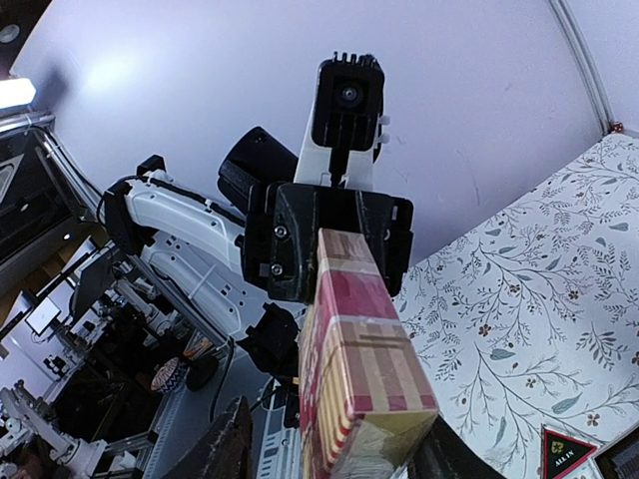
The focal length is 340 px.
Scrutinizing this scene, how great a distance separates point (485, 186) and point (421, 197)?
137mm

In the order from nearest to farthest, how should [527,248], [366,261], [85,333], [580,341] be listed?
1. [366,261]
2. [580,341]
3. [527,248]
4. [85,333]

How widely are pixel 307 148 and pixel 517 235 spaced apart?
43.9 cm

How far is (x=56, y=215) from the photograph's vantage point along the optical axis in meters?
2.905

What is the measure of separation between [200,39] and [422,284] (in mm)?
589

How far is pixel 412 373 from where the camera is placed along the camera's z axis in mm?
71

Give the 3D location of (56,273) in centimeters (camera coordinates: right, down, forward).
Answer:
(-276.1, 37.7, 279.9)

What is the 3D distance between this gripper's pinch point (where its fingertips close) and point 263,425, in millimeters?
503

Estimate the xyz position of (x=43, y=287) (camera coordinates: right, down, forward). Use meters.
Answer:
(-2.718, 0.490, 2.542)

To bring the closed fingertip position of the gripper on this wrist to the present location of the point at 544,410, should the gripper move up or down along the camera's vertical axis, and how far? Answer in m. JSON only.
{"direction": "down", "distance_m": 0.121}

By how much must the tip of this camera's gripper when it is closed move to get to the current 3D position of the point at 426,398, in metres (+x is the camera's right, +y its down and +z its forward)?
(0.021, -0.018, -0.029)

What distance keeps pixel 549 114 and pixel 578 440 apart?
596 millimetres

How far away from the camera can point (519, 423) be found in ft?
0.881

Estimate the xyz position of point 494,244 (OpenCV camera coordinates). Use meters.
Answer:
(0.286, 0.012, 0.513)

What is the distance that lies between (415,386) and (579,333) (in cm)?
35.8

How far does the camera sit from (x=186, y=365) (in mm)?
836

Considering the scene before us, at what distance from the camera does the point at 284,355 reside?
0.491m

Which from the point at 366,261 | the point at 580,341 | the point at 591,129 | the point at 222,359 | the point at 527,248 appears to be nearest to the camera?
the point at 366,261

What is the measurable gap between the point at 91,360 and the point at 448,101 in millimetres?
3564

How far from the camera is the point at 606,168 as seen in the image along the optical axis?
43.8 cm

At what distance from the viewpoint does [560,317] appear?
0.328m

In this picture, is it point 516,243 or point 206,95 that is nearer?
point 516,243

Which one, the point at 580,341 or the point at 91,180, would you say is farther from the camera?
the point at 91,180

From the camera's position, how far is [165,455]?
584 millimetres

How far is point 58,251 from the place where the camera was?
2.976 m

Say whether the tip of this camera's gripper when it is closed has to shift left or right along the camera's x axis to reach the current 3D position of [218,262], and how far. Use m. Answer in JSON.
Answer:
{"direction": "left", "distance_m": 0.149}

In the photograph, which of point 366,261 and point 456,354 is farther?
point 456,354
